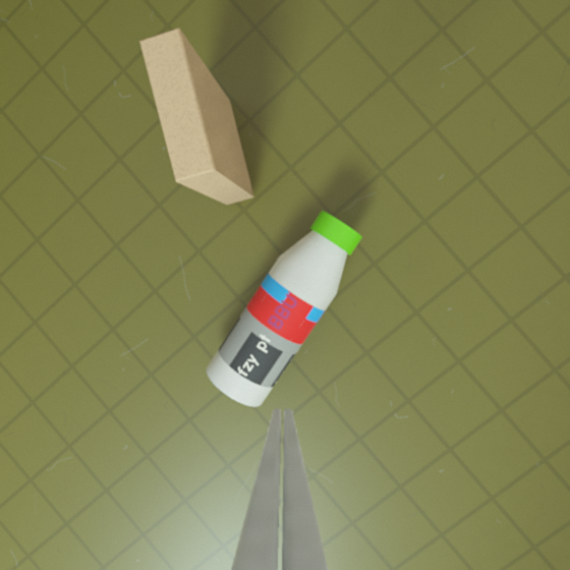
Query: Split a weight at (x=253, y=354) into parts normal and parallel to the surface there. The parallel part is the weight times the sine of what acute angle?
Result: Approx. 1 deg.
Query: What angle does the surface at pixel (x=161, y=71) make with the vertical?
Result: Approx. 90 deg.
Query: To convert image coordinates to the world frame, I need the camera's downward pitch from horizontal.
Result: Approx. 82 deg.
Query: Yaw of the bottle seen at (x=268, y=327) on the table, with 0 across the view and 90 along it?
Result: Approx. 56 deg.
